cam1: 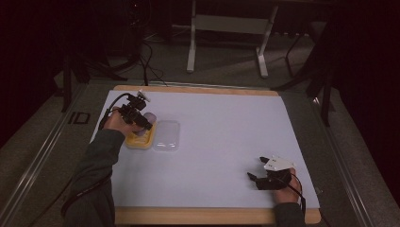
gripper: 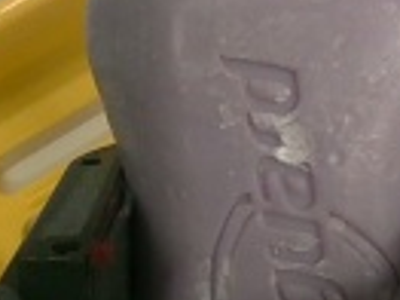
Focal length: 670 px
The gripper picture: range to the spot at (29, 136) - 170mm
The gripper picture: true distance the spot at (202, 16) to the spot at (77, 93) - 99mm
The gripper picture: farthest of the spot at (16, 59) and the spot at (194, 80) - The spot at (16, 59)
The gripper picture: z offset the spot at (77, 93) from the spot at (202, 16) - 94mm
